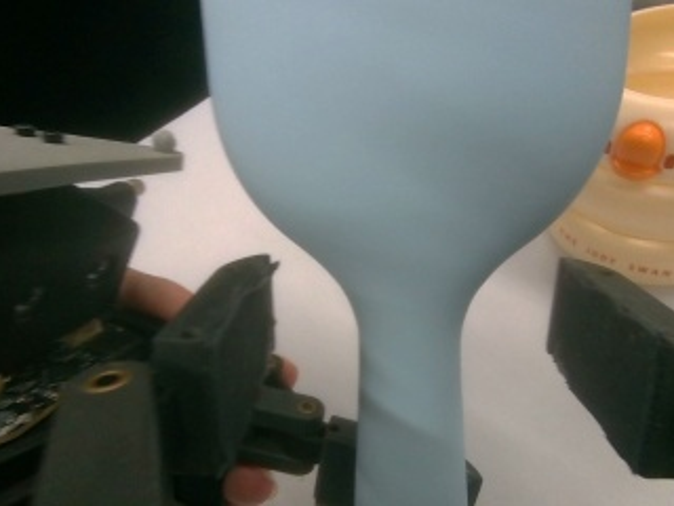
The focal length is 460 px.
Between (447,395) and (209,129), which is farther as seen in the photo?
(209,129)

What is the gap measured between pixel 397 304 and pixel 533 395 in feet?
0.496

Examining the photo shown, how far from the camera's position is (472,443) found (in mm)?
191

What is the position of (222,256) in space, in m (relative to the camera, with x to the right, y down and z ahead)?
(-0.075, 0.002, 0.310)

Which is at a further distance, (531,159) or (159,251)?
(159,251)

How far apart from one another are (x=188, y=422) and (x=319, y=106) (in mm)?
51

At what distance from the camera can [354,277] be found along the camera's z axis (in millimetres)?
81

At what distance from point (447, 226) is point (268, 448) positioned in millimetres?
85

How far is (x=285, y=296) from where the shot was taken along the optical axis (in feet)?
0.900

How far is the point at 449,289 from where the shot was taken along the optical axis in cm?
7.8

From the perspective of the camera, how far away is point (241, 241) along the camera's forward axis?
316mm

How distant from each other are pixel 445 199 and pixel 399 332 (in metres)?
0.024

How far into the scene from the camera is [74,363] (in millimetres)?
120

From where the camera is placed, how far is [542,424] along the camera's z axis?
7.42 inches

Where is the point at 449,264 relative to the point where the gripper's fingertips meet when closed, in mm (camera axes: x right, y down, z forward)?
(2, -5, -35)

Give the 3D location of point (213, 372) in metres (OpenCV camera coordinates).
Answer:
(-0.017, 0.017, 0.065)

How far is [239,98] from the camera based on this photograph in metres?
0.077

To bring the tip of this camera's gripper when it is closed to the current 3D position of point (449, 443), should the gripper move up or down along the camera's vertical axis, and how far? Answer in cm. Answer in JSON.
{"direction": "down", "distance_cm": 2.8}

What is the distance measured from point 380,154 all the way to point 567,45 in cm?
3.3

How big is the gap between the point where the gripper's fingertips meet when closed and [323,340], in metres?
0.143

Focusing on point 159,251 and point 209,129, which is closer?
point 159,251

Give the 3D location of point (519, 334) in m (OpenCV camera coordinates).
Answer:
(0.090, 0.040, 0.219)

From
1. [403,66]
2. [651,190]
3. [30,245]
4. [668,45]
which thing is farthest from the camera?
[668,45]

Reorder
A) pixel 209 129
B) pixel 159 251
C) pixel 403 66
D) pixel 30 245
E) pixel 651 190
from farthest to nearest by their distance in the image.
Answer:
pixel 209 129 → pixel 159 251 → pixel 651 190 → pixel 30 245 → pixel 403 66

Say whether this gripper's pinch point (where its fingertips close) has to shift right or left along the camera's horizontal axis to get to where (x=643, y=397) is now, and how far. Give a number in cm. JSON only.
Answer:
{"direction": "right", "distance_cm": 3.1}

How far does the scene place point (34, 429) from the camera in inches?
4.06

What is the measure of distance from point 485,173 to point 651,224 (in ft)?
0.528
